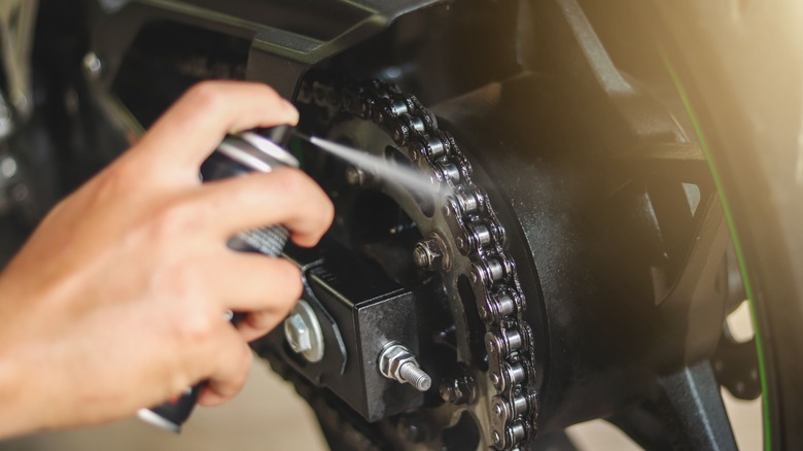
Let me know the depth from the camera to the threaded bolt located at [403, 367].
63.1cm
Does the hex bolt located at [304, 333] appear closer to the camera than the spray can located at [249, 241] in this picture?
No
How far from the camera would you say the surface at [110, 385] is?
52.1cm
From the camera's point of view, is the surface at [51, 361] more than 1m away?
No
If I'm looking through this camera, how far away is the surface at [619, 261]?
64.3cm
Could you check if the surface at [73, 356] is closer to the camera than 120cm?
Yes
